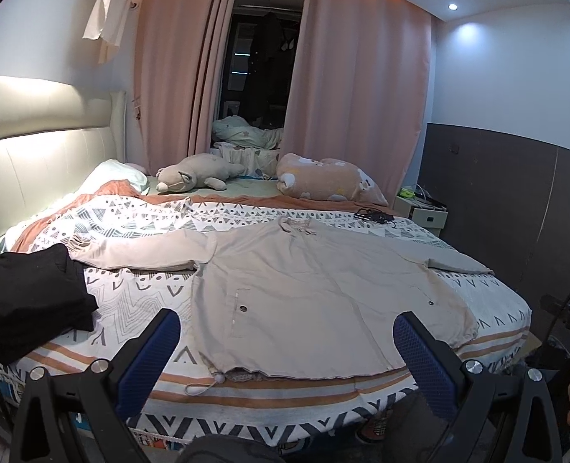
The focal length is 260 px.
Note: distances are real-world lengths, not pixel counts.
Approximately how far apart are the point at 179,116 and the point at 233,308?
1519mm

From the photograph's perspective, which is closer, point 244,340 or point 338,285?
point 244,340

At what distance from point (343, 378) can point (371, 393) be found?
5.1cm

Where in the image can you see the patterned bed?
[126, 294]

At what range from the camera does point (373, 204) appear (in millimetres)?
1424

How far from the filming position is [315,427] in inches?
10.18

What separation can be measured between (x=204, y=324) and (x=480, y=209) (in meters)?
1.892

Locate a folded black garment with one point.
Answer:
[30,294]

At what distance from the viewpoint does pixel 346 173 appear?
1.411m

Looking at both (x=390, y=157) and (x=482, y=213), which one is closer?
(x=482, y=213)

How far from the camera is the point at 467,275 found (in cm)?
72.1

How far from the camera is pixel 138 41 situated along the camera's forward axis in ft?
3.763

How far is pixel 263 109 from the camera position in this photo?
218.8 centimetres

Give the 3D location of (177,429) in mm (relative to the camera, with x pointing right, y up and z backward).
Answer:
(-132, -242, -226)

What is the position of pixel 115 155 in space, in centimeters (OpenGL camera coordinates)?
(-114.2, 52.5, -141.8)

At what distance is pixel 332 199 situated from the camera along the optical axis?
137.8 cm

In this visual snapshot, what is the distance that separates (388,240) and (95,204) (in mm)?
1122

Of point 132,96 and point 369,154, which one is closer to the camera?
point 132,96

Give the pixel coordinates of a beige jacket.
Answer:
(311, 289)

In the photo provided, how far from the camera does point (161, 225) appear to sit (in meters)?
0.851
